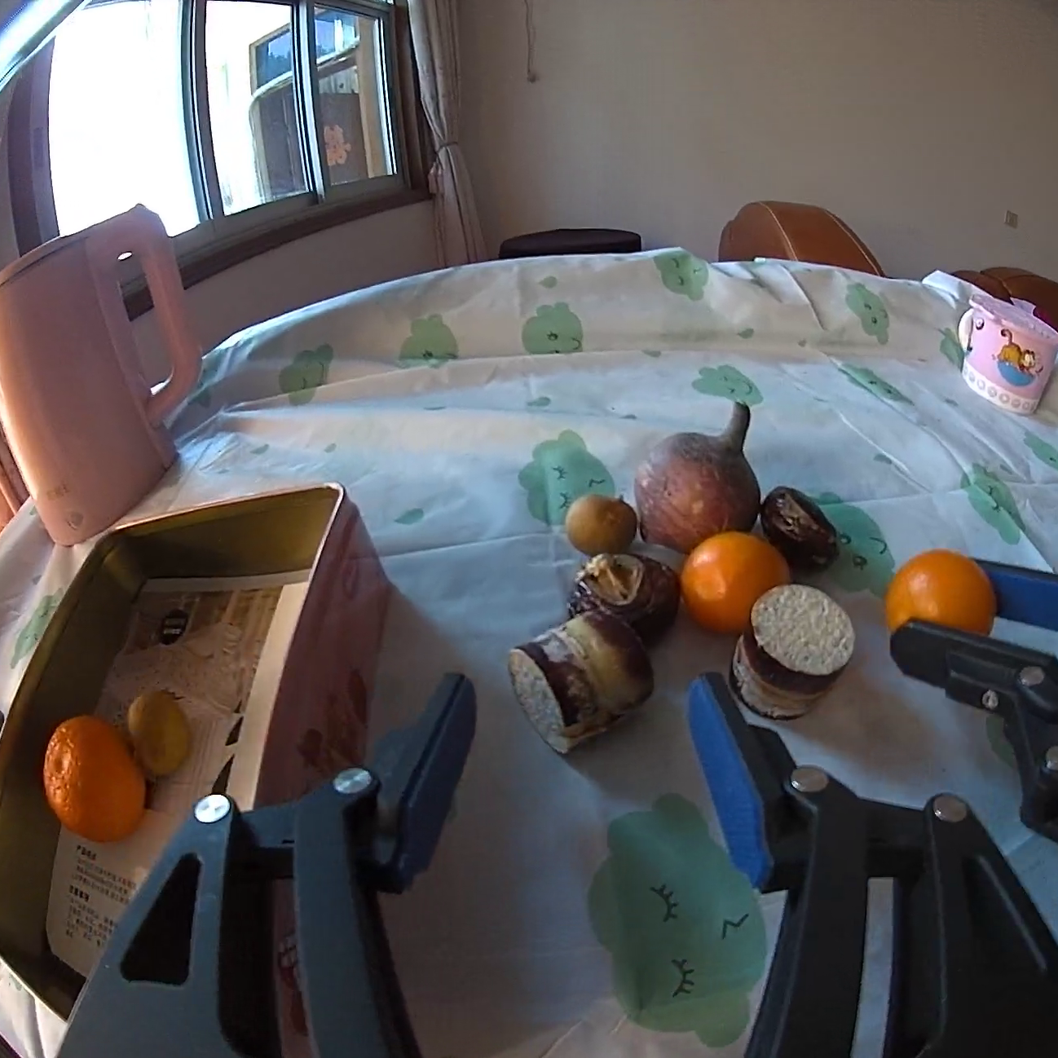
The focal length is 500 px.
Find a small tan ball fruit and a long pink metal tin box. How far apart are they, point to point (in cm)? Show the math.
Small tan ball fruit: pixel (601, 526), depth: about 18.2 cm
Long pink metal tin box: pixel (189, 653), depth: about 16.0 cm
Offset in the image plane: about 18.0 cm
Depth offset = 18.2 - 16.0 = 2.2 cm
Total distance = sqrt(offset in the image plane^2 + depth offset^2) = sqrt(18.0^2 + 2.2^2) = 18.1 cm
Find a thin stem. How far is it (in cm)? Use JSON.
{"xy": [738, 427], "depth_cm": 17.5}
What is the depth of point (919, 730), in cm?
13.0
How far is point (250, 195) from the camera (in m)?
0.943
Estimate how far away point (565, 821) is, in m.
0.121
